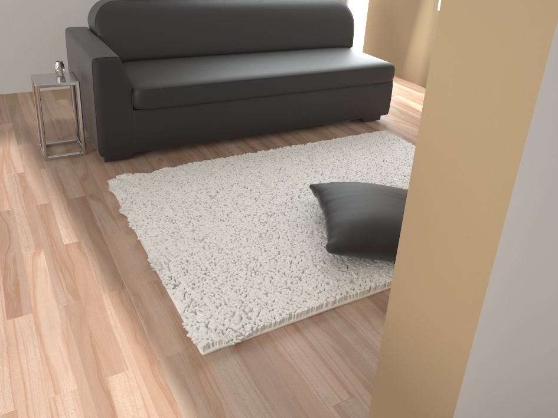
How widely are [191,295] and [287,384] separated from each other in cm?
52

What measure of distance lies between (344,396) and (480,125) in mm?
1089

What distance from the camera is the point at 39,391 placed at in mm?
1694

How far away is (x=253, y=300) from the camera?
6.78 feet

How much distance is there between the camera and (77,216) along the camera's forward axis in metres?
2.57

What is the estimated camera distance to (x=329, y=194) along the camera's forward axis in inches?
99.5

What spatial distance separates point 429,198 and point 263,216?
4.99ft

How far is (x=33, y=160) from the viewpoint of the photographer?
3.07 metres

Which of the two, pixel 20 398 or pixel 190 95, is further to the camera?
pixel 190 95

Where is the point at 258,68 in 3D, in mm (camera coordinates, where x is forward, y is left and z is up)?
(3415, 140, 948)

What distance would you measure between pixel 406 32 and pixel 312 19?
1422mm

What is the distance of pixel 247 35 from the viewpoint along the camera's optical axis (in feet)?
12.3

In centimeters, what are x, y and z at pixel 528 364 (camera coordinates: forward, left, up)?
(133, -61, -38)

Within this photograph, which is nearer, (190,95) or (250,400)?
(250,400)

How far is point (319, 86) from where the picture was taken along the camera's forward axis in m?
3.53

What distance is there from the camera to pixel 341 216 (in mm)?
2339

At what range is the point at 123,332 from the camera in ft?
6.34

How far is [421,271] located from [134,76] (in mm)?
2419

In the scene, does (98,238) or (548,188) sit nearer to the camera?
(548,188)

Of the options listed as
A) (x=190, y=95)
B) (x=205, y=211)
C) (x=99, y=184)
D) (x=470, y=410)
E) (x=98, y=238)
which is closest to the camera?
(x=470, y=410)

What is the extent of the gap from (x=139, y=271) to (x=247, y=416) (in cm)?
83

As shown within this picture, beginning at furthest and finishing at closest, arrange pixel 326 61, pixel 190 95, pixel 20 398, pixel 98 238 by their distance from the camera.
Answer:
pixel 326 61, pixel 190 95, pixel 98 238, pixel 20 398

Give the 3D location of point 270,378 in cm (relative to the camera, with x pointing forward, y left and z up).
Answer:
(180, 3, -55)
